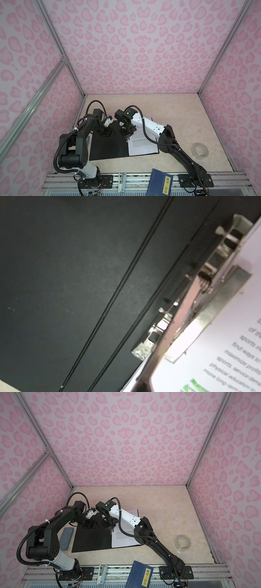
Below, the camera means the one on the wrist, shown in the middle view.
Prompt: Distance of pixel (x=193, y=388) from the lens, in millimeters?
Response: 142

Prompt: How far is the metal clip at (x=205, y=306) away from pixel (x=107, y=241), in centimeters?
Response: 6.2

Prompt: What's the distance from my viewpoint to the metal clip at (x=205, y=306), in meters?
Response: 0.112

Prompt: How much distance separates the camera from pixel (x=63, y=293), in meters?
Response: 0.134

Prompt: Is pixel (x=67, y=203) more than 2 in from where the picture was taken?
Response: Yes

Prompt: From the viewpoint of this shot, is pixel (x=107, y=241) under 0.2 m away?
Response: Yes

